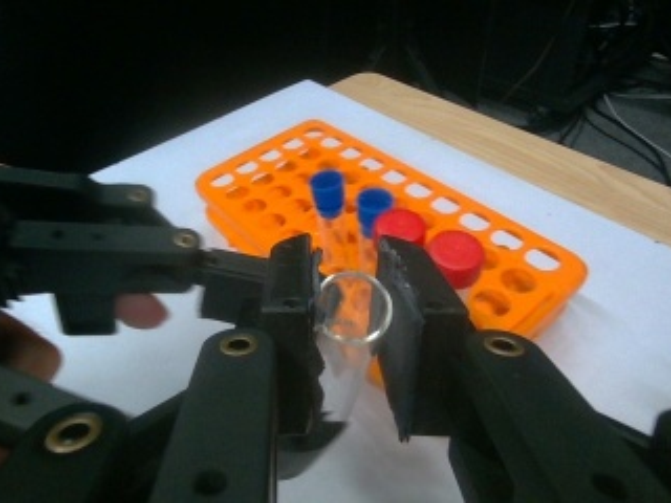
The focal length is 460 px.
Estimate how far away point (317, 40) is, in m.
1.420
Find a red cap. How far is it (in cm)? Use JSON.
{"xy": [456, 248], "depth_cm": 16.5}
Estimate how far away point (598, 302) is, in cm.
28.2
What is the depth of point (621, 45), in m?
1.516
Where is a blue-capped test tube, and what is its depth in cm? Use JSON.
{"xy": [328, 193], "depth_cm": 20.8}
